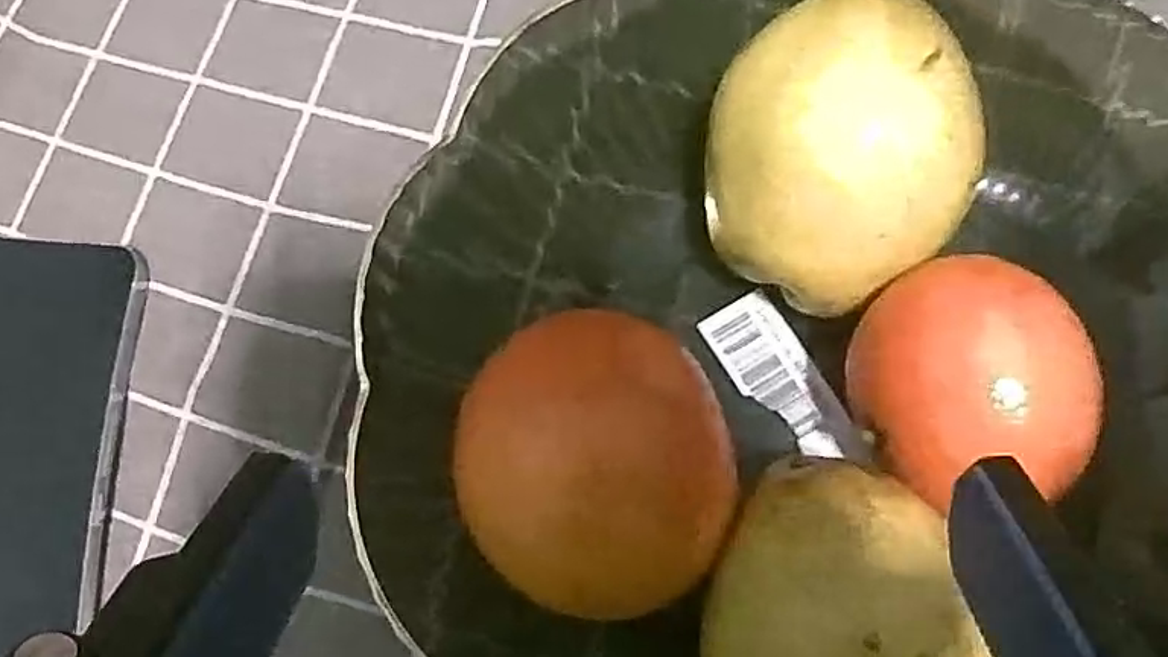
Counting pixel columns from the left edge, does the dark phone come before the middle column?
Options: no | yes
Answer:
yes
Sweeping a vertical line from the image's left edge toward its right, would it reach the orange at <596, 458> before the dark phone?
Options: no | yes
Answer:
no
